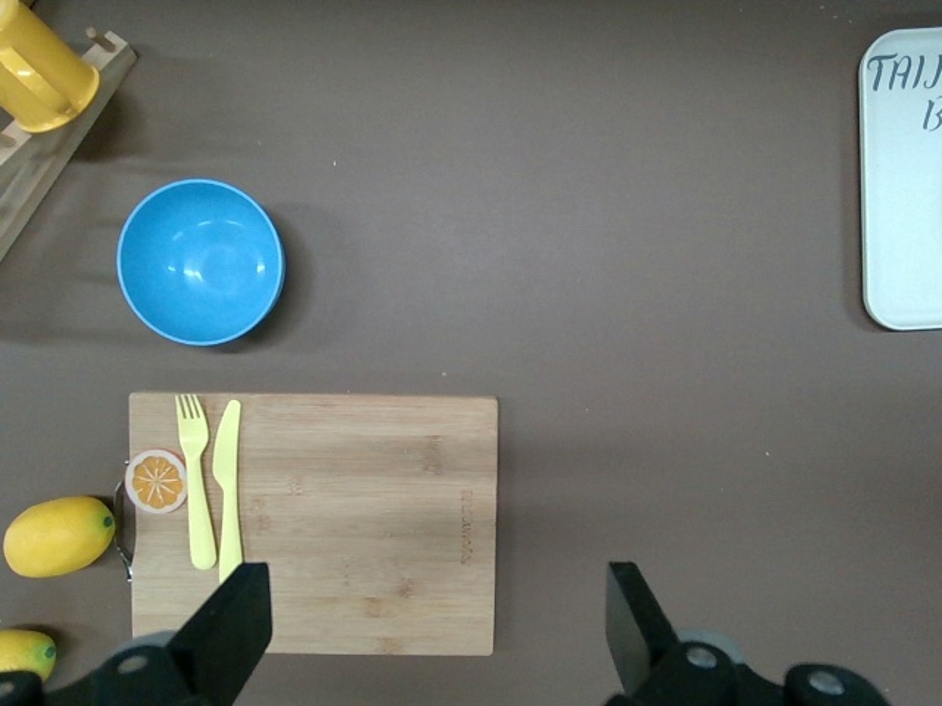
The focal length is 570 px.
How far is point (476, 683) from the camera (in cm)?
52.9
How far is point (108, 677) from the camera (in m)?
0.100
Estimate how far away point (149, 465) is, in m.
0.501
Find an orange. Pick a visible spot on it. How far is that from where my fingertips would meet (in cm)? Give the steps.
Where the fingertips would meet: pixel (440, 575), depth ≈ 16.4 cm
Orange: pixel (155, 477), depth ≈ 50.1 cm
Ahead = object depth - fingertip depth = 50.1 - 16.4 = 33.7 cm
Right of the fingertips ≈ -27.3 cm
Down from the fingertips ≈ 4.2 cm
Distance = √(ahead² + right² + down²) = √(33.7² + (-27.3)² + 4.2²) = 43.6 cm
